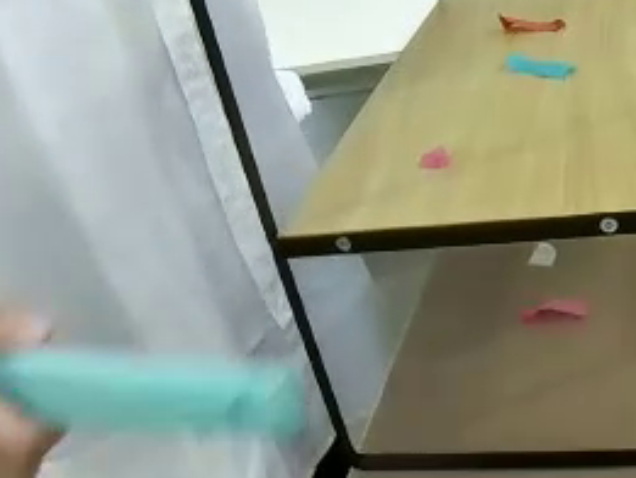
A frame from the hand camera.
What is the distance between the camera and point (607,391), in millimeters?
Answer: Approximately 505 millimeters.
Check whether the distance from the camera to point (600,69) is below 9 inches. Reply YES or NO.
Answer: NO
